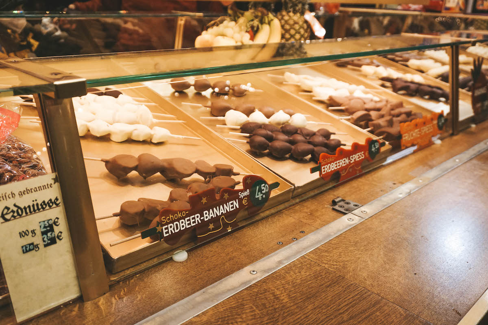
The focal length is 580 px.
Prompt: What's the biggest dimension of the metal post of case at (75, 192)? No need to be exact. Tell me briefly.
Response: Approximately 28 centimeters.

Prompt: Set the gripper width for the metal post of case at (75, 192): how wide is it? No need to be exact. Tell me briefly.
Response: About 4 centimeters, judging by the image.

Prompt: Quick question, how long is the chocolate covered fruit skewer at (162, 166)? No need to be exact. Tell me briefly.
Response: My estimate is 27 centimeters.

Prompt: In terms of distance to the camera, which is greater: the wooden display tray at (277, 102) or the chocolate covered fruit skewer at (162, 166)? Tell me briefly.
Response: It would be the wooden display tray.

